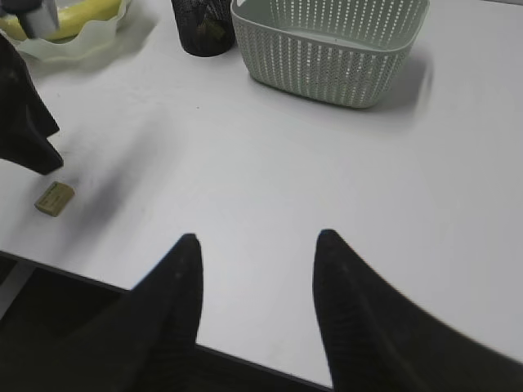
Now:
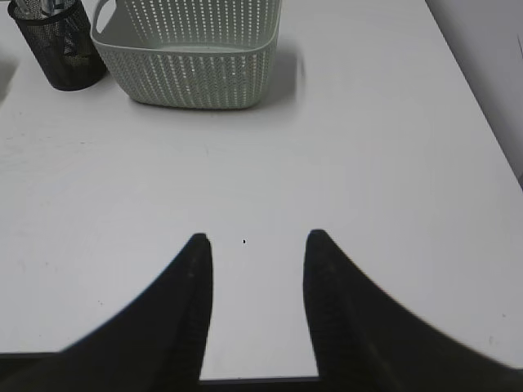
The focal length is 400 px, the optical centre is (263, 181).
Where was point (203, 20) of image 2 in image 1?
[339, 11]
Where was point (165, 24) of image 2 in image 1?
[300, 8]
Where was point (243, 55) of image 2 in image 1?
[373, 55]
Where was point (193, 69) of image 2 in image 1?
[318, 59]
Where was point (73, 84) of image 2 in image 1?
[203, 50]
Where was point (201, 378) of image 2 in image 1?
[254, 360]
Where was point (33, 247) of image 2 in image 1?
[135, 191]
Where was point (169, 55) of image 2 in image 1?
[299, 40]
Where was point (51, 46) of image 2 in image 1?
[192, 11]
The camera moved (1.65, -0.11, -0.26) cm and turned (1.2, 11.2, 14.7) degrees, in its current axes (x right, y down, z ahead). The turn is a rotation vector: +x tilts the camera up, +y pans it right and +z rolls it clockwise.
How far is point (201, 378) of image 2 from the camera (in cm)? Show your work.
Match in image 1: (254, 360)
Lens distortion: small
Corrected for the turn = (254, 360) rotated by (-1.2, -11.2, -14.7) degrees = (223, 379)
Parallax in x = 223 - 201 = 22 px
Pixels from centre = 223 - 263 = -40 px
Depth = (focal length * move right - pixels from centre * move ahead) / parallax = (400 * 1.65 - (-40) * (-0.26)) / 22 = (660 - 10.4) / 22 = 649.6 / 22 = 29.5 cm
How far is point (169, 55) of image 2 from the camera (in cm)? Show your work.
Match in image 1: (299, 40)
Lens distortion: small
Corrected for the turn = (299, 40) rotated by (-1.2, -11.2, -14.7) degrees = (185, 53)
Parallax in x = 185 - 169 = 16 px
Pixels from centre = 185 - 263 = -78 px
Depth = (focal length * move right - pixels from centre * move ahead) / parallax = (400 * 1.65 - (-78) * (-0.26)) / 16 = (660 - 20.28) / 16 = 639.72 / 16 = 40.0 cm
